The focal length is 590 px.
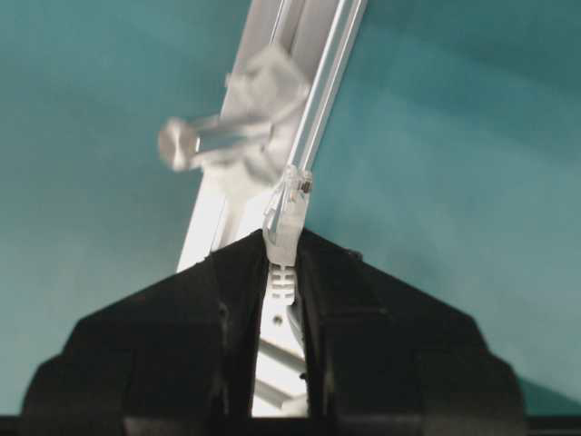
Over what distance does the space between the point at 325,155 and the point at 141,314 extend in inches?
5.61

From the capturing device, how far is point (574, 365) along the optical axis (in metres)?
0.200

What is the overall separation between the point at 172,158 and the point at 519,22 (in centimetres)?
12.0

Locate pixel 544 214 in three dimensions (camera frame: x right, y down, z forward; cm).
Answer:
(8.5, -0.4, 19.4)

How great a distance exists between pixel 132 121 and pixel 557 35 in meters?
0.164

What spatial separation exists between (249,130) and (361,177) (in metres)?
0.055

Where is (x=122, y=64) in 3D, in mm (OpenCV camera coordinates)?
(-69, -68, 246)

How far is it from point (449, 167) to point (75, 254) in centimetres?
17.5

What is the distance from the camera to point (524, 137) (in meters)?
0.192

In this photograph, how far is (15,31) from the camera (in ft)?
0.869

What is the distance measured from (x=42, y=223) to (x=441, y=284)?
18.7cm

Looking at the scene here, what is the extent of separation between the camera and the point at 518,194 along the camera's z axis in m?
0.196

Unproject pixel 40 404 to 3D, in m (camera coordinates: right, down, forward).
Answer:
(-0.028, 0.021, 0.068)

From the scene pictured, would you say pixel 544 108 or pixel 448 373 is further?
pixel 544 108

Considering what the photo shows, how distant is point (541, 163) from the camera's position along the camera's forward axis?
0.191 meters

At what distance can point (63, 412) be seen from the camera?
0.067m

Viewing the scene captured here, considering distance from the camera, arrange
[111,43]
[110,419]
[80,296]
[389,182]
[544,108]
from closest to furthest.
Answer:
[110,419] < [544,108] < [389,182] < [111,43] < [80,296]

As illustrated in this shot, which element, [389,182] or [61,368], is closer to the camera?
[61,368]

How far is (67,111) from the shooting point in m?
0.262

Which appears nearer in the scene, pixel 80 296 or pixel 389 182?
pixel 389 182

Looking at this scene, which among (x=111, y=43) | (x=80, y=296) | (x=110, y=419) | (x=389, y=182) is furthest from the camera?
(x=80, y=296)

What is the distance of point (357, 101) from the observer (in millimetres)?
210

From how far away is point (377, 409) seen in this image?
2.70 inches
